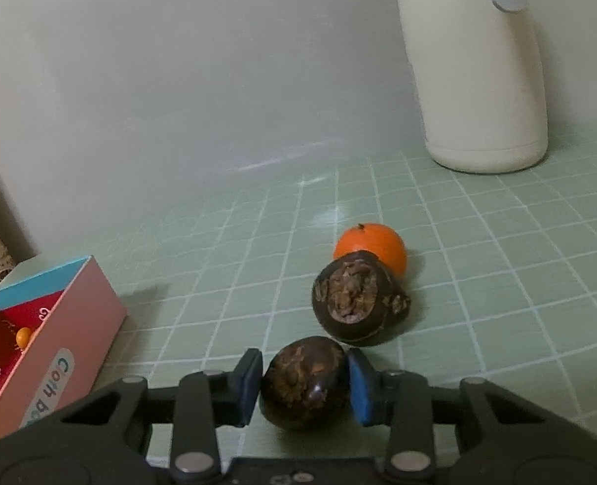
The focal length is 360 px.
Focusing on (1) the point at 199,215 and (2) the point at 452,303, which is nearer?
(2) the point at 452,303

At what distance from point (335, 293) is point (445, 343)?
0.190 feet

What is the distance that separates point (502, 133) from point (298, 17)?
0.816ft

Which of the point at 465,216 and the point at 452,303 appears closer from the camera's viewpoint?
the point at 452,303

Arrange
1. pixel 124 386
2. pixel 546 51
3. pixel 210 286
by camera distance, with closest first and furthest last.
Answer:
1. pixel 124 386
2. pixel 210 286
3. pixel 546 51

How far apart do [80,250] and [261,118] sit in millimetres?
316

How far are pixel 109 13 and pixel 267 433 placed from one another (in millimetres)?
504

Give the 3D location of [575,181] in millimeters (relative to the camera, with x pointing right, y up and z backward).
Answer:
(229, 56, -238)

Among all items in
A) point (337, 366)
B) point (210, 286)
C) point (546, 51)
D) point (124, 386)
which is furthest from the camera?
point (546, 51)

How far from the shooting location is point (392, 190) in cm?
31.3

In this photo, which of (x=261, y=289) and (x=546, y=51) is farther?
(x=546, y=51)

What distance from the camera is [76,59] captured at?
0.40 metres

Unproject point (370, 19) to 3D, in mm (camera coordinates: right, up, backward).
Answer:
(77, 245, -343)

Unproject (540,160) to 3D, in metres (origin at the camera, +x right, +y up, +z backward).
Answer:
(0.224, 0.081, -0.282)

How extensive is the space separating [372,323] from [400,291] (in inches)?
0.82

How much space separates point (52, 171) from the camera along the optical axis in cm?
49.9

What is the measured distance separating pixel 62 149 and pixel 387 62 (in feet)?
1.58

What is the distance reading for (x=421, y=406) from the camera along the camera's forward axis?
73 mm

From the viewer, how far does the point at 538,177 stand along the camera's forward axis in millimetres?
259

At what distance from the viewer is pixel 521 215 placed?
224 mm

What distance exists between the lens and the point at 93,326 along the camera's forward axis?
0.22 metres

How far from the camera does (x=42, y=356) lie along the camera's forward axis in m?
0.16

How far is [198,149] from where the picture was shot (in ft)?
1.48
